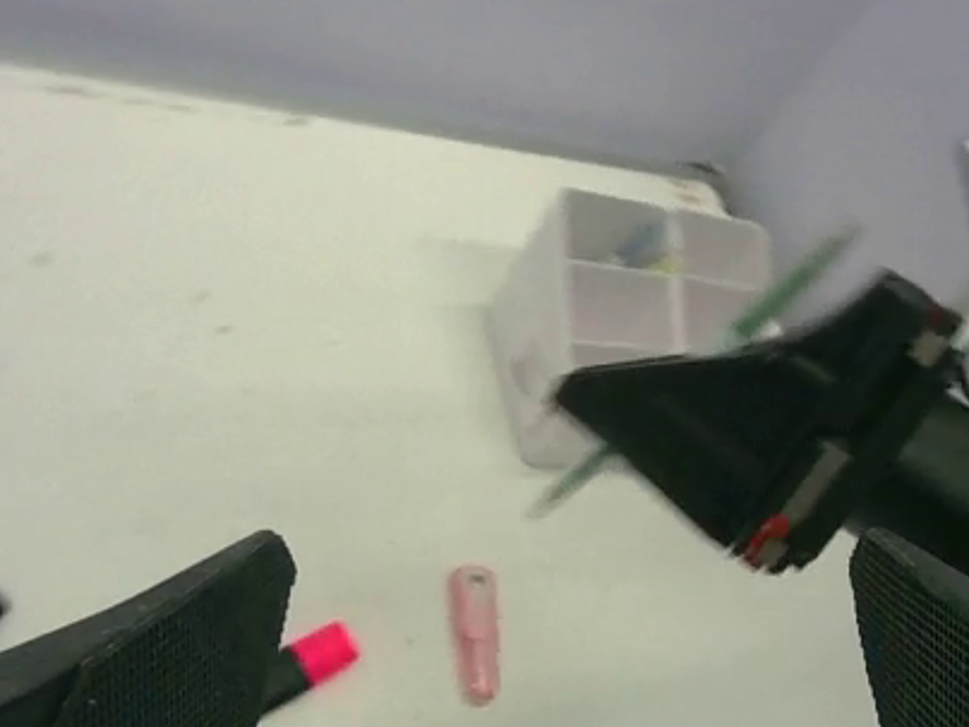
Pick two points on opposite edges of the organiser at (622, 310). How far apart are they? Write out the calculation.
True span ≈ 20.9 cm
Edge pixels: (512, 431), (687, 210)
Span in pixels = √((687 - 512)² + (431 - 210)²) = 282 px
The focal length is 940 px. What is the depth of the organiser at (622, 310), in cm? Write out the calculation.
Distance = focal length · true span / span in pixels = 940 · 20.9 / 282 = 69.7 cm
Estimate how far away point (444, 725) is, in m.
0.543
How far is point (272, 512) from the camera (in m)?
0.552
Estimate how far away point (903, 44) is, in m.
0.866
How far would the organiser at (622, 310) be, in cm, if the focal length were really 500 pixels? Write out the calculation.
Distance = focal length · true span / span in pixels = 500 · 20.9 / 282 = 37.1 cm
